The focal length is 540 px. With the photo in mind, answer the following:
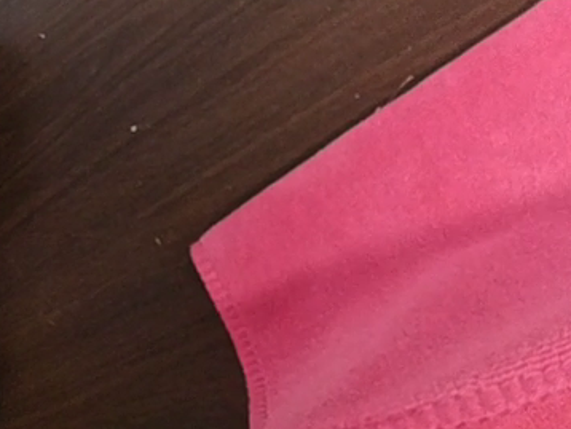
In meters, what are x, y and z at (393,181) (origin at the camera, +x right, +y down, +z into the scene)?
(0.036, -0.011, 0.177)

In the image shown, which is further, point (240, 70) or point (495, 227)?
point (240, 70)

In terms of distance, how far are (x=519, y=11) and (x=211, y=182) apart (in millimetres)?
137

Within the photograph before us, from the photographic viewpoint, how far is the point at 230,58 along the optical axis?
0.222 metres

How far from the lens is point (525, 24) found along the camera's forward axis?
0.173 meters

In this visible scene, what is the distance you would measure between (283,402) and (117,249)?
0.328 feet

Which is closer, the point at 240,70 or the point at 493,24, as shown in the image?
the point at 493,24

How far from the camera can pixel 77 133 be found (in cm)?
24.7

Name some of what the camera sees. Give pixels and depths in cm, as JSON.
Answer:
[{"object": "pink towel", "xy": [495, 276], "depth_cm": 15.5}]

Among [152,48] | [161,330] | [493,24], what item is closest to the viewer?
[493,24]

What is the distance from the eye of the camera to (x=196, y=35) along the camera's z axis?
23.3cm

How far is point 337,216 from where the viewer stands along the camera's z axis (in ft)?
0.595

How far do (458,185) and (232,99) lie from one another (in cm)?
9.9

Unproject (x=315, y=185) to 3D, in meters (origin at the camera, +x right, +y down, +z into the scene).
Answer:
(0.010, -0.010, 0.187)

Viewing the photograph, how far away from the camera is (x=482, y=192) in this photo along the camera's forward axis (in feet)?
0.540

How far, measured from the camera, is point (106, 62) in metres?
0.252

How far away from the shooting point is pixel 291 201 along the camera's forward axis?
18.9cm

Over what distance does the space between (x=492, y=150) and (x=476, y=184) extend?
0.041ft
